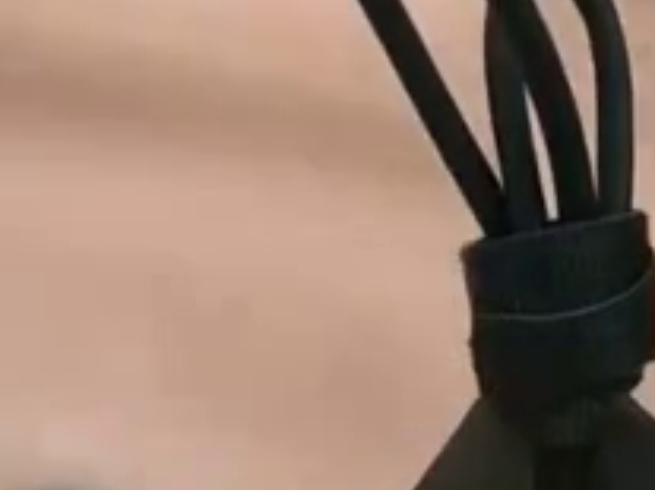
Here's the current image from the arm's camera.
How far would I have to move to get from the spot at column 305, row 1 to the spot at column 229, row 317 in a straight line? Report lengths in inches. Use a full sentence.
The actual distance between the spot at column 305, row 1 and the spot at column 229, row 317 is close to 3.6 in.
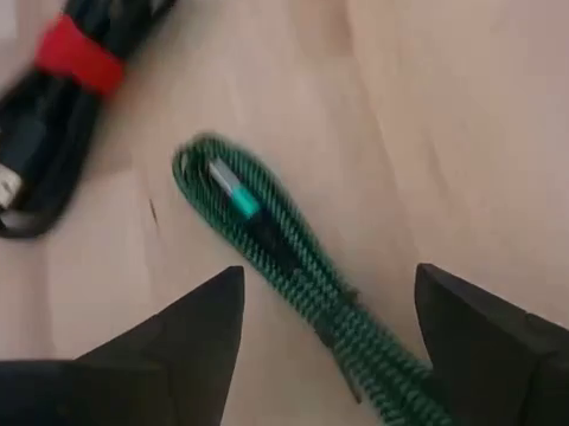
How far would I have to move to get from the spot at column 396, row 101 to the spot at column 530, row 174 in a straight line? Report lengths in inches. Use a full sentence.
The actual distance between the spot at column 396, row 101 and the spot at column 530, row 174 is close to 2.0 in.
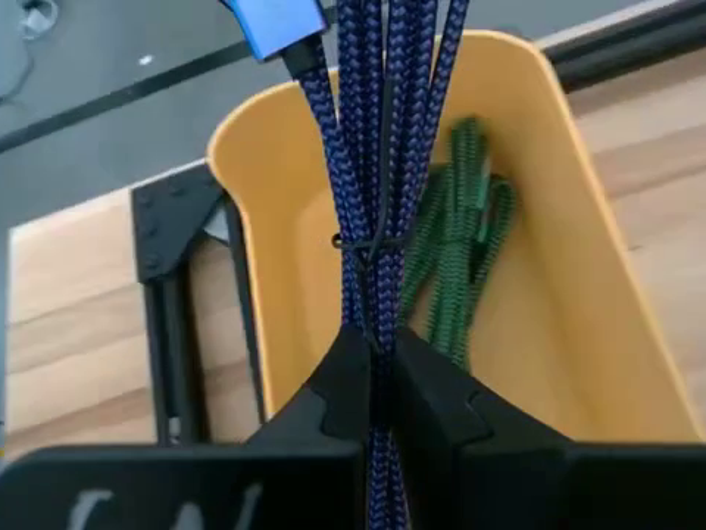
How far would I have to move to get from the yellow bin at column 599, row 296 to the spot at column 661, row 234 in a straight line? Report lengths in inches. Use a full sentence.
The actual distance between the yellow bin at column 599, row 296 and the spot at column 661, row 234 is close to 3.1 in.
